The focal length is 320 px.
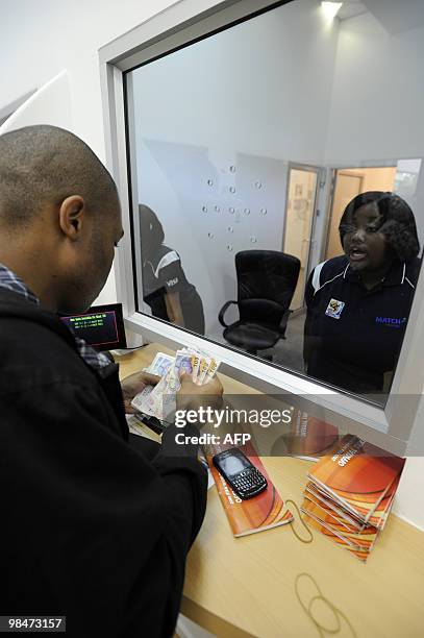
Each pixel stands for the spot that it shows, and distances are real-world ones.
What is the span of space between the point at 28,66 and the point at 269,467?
2092mm

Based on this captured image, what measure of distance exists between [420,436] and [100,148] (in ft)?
4.83

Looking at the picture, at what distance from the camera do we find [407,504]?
0.72 meters

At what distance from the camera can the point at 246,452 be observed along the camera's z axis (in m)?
0.87

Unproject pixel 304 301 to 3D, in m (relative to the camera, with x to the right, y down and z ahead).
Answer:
(0.44, -0.08, 1.50)

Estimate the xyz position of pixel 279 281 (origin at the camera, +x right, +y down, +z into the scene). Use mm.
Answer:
(468, -256, 2203)

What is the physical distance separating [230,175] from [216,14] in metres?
1.56

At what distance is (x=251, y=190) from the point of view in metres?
2.60

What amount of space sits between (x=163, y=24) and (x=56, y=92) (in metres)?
0.59

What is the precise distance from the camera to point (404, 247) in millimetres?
1012

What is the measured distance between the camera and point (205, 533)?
0.69 metres

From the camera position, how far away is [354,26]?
7.34 feet

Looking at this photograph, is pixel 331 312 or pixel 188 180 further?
pixel 188 180

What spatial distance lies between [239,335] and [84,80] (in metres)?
1.57

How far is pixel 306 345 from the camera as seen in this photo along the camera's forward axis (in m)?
1.40

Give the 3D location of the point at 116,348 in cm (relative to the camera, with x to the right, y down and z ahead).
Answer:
(-40, 12, 133)

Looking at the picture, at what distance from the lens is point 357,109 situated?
8.07 ft

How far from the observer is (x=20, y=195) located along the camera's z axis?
1.72 ft

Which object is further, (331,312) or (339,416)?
(331,312)

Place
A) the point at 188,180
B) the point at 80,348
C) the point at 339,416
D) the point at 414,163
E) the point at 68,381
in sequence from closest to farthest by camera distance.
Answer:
the point at 68,381 → the point at 80,348 → the point at 339,416 → the point at 414,163 → the point at 188,180

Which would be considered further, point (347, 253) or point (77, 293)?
point (347, 253)

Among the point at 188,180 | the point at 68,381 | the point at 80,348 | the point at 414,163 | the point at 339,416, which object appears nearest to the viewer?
the point at 68,381

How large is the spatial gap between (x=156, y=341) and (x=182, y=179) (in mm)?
1411
